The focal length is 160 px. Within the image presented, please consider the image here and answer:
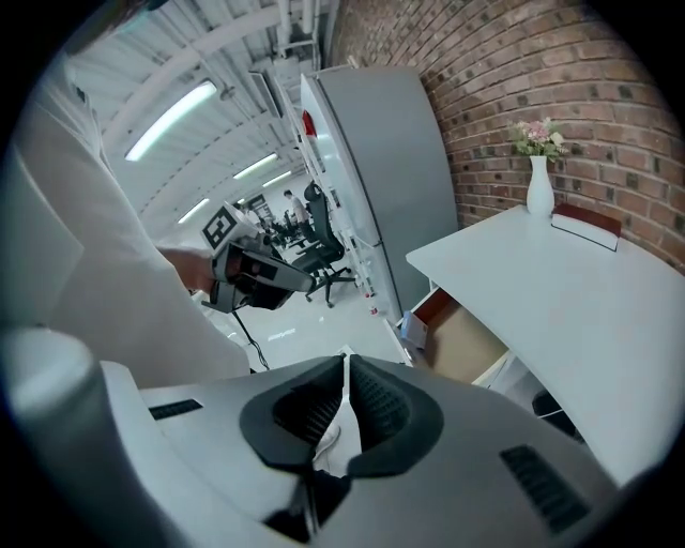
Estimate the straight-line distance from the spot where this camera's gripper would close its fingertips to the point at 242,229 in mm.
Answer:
208

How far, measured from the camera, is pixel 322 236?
1765 millimetres

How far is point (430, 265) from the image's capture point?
410mm

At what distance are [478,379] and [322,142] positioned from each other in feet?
3.901

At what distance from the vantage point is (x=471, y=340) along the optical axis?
0.401m

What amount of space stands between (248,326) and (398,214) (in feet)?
7.653

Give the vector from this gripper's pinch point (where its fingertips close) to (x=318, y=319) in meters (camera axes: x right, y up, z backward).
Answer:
(-0.249, -0.439, -1.573)

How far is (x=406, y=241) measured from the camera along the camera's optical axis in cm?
86.4

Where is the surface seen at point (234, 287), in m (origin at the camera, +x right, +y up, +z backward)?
(-0.163, -0.021, -0.219)

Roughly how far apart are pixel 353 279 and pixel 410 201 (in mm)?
1271

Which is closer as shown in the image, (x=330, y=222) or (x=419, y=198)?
(x=419, y=198)

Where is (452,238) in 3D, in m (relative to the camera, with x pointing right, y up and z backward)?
(0.366, 0.117, -0.475)

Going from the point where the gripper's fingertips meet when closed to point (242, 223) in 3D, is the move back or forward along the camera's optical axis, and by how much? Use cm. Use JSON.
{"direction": "forward", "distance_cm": 9.8}

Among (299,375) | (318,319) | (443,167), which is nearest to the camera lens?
(299,375)

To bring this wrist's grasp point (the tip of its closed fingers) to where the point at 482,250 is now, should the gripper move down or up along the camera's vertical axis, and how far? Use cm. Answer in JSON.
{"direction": "up", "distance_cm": 11.5}

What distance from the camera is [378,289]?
50.17 inches

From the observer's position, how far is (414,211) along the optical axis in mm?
798

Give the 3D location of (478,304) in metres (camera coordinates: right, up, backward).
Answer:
(0.267, -0.061, -0.260)

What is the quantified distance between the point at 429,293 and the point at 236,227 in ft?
1.859

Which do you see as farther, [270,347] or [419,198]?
[270,347]

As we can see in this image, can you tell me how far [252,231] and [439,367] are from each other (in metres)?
0.613

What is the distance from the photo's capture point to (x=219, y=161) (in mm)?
2691

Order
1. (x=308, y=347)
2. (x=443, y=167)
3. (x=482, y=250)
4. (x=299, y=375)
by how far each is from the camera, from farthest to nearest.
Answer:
(x=308, y=347), (x=443, y=167), (x=482, y=250), (x=299, y=375)

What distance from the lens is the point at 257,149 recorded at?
3.079m

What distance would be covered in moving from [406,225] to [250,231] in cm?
79.4

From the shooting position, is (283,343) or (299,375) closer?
(299,375)

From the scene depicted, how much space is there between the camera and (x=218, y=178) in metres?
3.330
